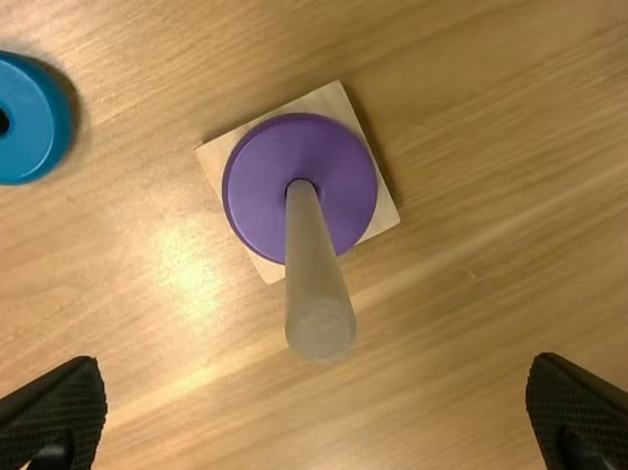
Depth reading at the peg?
From where the picture was taken, the peg is about 11.8 centimeters away.

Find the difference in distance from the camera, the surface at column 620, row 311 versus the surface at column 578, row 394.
The difference in camera distance, the surface at column 620, row 311 minus the surface at column 578, row 394, is 23.3 centimeters.

